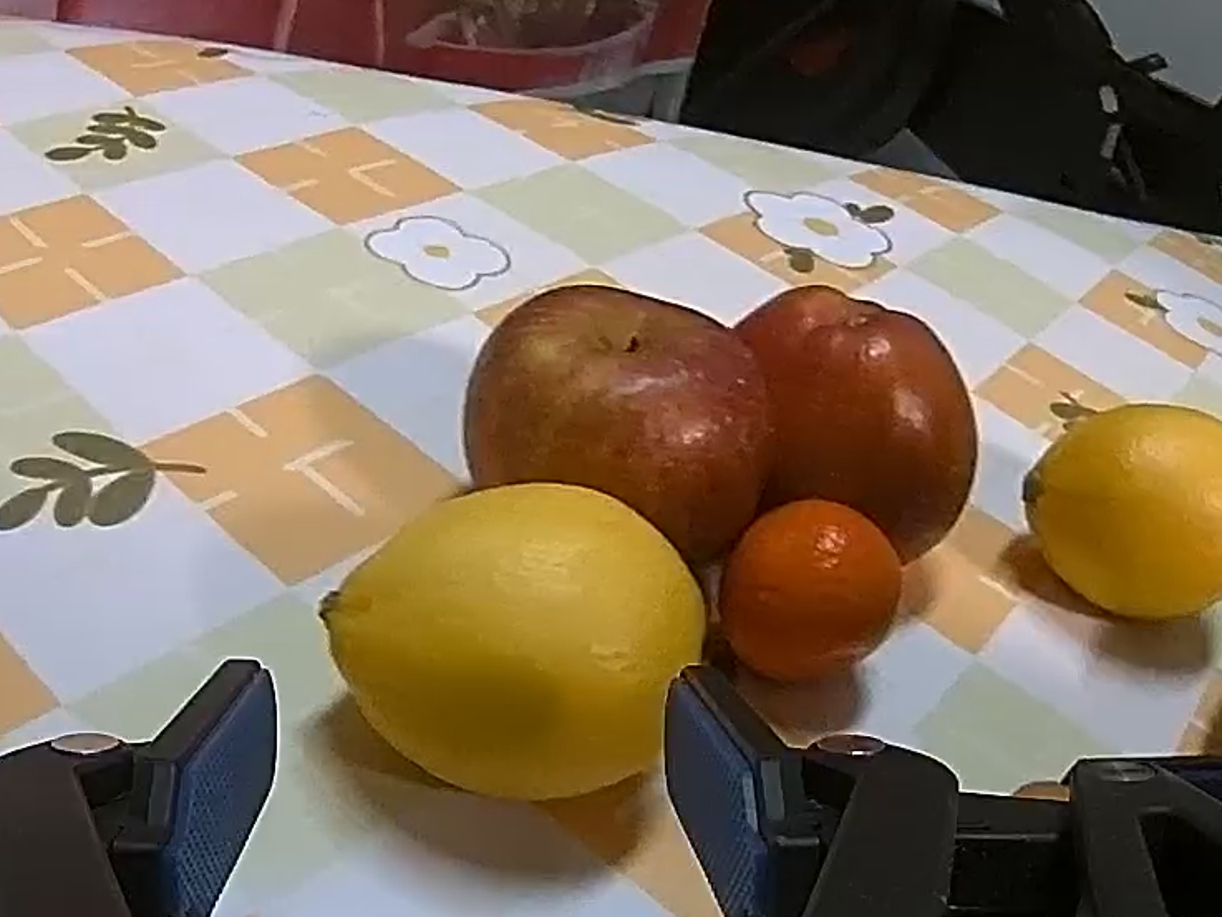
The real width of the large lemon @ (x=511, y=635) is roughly 6 cm.
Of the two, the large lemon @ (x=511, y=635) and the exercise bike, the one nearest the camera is the large lemon.
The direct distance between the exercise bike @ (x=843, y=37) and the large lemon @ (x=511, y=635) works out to 133 cm.
